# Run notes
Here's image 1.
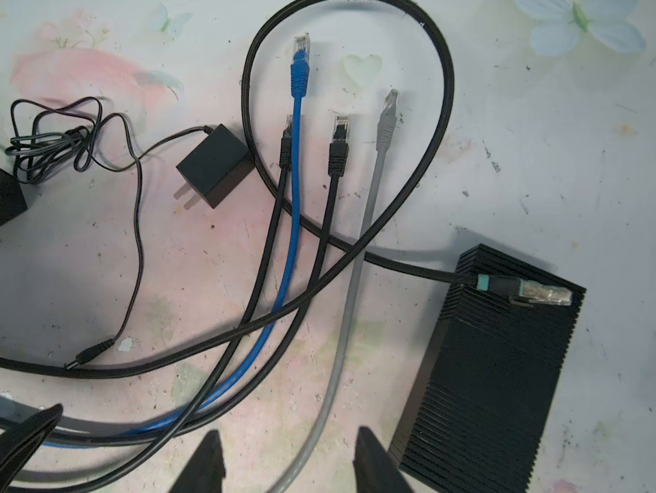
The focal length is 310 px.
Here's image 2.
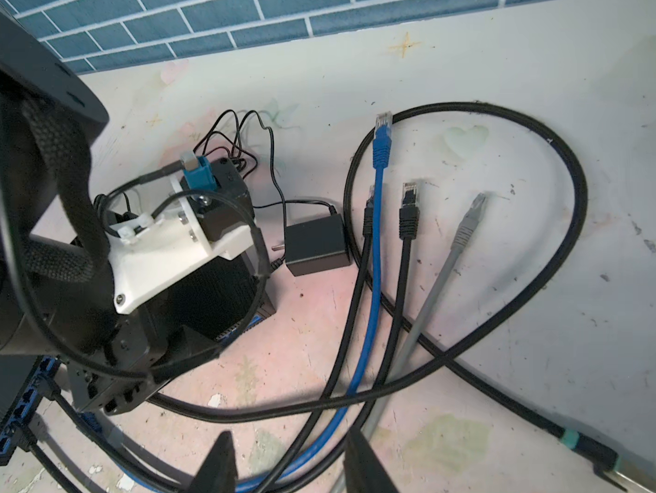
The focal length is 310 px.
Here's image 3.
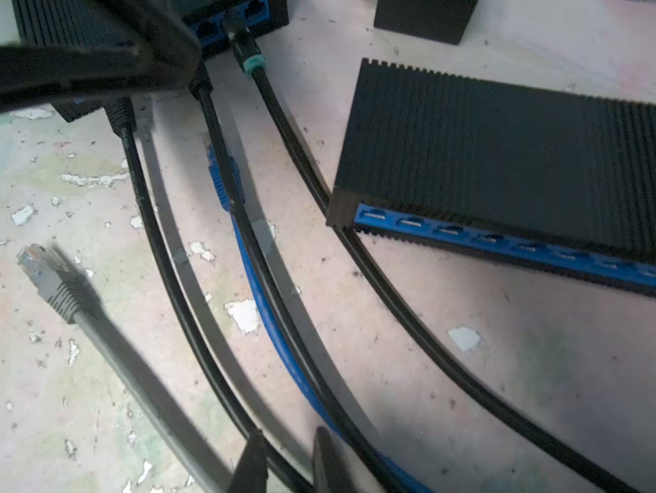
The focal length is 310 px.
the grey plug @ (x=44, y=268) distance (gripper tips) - 13.2cm
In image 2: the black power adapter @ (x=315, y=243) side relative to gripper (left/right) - Right
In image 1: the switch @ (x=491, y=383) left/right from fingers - Right 12.4cm
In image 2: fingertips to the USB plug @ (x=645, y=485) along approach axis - 2.7cm
